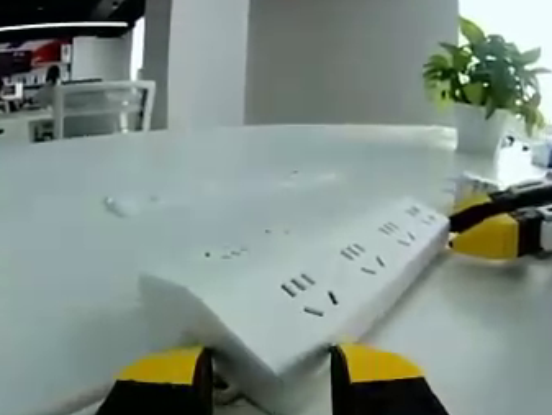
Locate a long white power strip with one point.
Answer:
[330,268]

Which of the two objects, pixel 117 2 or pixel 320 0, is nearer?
pixel 320 0

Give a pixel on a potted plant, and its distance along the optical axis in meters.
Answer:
(485,79), 0.703 meters

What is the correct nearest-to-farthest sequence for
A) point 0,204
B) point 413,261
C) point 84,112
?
point 413,261 → point 0,204 → point 84,112

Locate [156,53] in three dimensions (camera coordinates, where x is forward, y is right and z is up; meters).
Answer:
(2.556, -0.992, 1.276)

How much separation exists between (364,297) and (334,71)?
9.355ft

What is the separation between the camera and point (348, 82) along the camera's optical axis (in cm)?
264.2

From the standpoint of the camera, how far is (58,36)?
4054 mm

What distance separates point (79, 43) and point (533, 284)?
5630 mm

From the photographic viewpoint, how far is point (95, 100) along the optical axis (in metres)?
1.252

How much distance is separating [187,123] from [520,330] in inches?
109.97

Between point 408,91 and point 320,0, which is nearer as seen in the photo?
point 408,91

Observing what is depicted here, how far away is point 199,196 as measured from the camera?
0.353 meters

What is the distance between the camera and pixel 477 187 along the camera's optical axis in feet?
1.073

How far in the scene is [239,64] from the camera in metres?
2.789

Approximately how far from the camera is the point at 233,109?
114.64 inches

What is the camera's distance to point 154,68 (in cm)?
261.2

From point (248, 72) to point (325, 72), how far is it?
1054mm

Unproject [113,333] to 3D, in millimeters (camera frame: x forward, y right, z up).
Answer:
(146, -77, -62)
